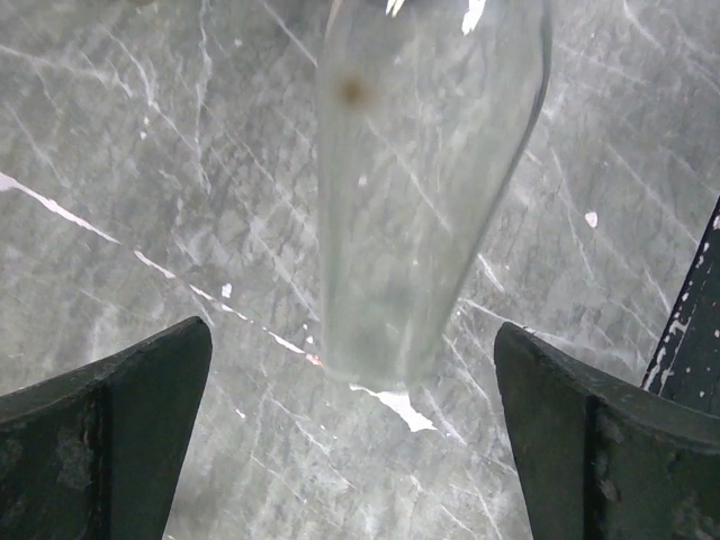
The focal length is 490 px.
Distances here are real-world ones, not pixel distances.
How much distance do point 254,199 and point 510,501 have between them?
24.3cm

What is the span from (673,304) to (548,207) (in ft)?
0.34

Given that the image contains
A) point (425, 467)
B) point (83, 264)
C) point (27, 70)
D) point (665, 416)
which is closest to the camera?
point (665, 416)

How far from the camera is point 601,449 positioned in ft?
0.27

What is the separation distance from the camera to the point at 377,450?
28.5 cm

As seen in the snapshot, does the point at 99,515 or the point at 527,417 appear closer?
the point at 99,515

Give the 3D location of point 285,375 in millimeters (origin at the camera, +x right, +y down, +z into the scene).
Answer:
(-45, 63, 293)

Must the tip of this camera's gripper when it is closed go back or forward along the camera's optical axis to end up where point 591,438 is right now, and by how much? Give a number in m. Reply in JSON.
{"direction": "back", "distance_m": 0.063}

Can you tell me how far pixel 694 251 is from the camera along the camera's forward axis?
1.047 feet

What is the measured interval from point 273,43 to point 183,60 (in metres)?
0.06

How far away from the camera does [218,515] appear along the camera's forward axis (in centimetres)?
27.5

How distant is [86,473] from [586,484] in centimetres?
8.9

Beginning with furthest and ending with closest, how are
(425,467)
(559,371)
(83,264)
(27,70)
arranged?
(27,70) > (83,264) > (425,467) > (559,371)

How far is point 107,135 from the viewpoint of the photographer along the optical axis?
1.067ft

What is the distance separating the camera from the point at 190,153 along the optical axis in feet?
1.06

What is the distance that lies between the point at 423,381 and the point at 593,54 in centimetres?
26.9

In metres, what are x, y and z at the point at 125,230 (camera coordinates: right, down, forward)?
(-0.149, -0.025, 0.311)

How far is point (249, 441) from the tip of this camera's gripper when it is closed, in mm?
170

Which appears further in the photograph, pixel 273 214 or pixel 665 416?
pixel 273 214

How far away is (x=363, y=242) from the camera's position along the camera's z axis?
31.4 cm

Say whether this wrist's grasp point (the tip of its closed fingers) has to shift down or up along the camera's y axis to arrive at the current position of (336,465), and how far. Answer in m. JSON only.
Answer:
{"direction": "down", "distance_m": 0.096}

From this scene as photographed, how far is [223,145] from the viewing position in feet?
1.07

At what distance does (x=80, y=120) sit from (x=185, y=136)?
0.07 m

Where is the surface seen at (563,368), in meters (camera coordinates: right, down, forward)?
(0.044, 0.021, 0.104)

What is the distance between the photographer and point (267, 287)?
305 millimetres

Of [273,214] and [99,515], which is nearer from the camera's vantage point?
[99,515]

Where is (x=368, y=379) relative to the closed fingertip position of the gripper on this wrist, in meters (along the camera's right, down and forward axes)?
(0.008, 0.048, 0.145)
